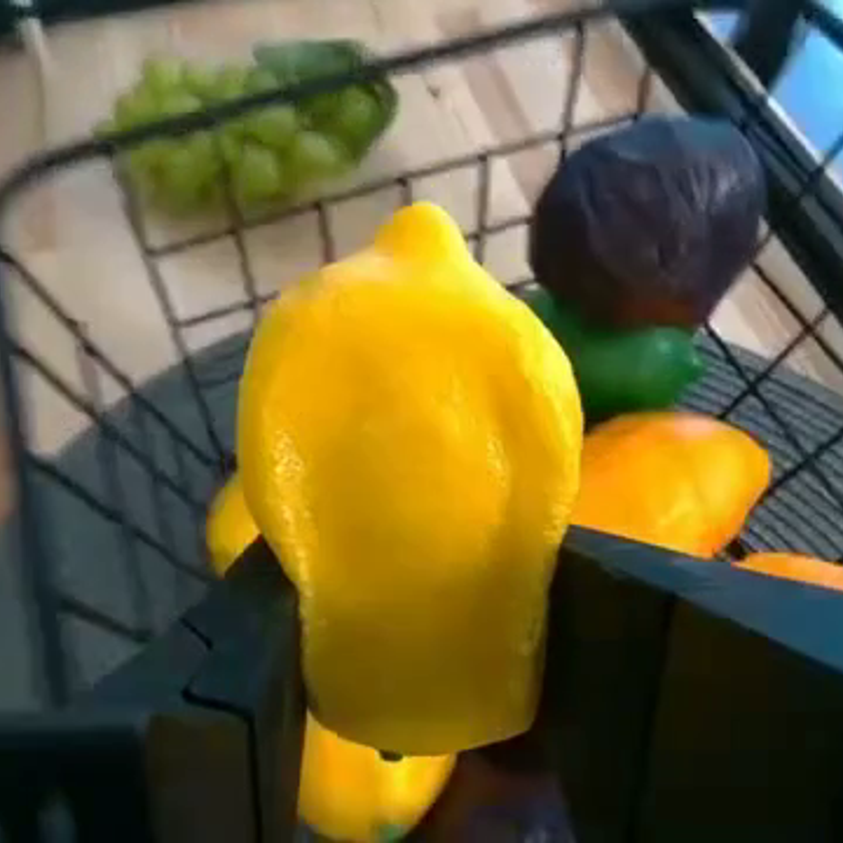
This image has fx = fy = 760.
gripper opening for the yellow lemon ... 39 mm
closer to viewer the yellow lemon vs the eggplant ... the yellow lemon
the yellow lemon length estimate ... 62 mm
